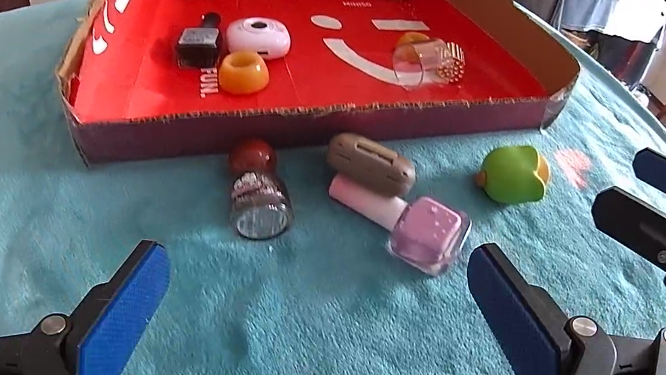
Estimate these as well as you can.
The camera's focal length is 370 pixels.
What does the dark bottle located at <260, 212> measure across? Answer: Best guess: 2.6 centimetres.
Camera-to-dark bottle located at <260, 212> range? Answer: 16.7 centimetres.
